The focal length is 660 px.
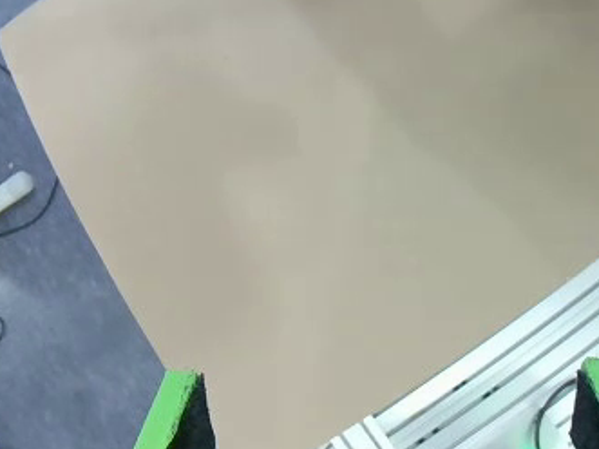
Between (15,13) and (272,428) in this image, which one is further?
(15,13)

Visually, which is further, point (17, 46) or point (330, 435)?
point (17, 46)

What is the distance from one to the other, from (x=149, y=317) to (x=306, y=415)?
0.19 metres

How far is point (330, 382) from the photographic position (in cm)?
65.2

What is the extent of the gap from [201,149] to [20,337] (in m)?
1.17

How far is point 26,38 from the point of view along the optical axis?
0.72 meters

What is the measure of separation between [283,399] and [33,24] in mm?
514

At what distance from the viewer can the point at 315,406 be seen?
2.133ft

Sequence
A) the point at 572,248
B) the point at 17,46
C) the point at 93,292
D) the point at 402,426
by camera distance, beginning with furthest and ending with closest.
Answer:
the point at 93,292 → the point at 402,426 → the point at 17,46 → the point at 572,248

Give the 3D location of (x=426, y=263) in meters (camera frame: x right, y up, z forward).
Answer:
(0.128, -0.040, 0.658)

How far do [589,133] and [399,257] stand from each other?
25.0 centimetres

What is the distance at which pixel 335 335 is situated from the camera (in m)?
0.66

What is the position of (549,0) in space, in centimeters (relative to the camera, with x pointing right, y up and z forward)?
(27.9, 25.5, 67.7)

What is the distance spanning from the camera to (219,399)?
0.66 metres

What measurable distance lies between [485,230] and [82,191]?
1.418 ft

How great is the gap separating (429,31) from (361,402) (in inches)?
15.75

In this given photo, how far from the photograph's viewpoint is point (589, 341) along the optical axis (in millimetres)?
768

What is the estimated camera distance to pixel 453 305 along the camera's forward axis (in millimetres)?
651

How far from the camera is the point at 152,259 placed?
0.68 m

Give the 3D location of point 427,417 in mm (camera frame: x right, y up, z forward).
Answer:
(154, -239, 777)

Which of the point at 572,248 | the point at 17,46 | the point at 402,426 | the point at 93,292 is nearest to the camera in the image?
the point at 572,248

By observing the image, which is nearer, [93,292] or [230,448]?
[230,448]

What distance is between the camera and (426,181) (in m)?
0.67
